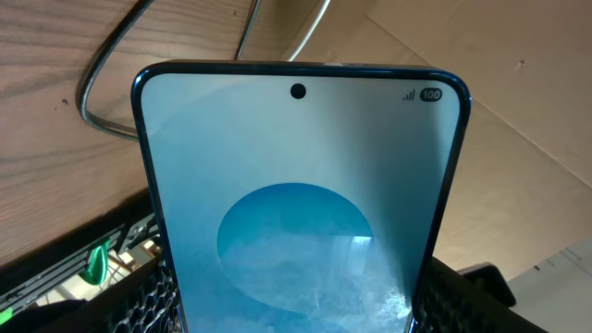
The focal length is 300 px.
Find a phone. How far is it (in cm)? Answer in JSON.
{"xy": [301, 152], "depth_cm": 7.1}
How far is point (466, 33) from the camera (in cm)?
72.3
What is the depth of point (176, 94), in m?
0.066
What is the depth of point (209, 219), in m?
0.079
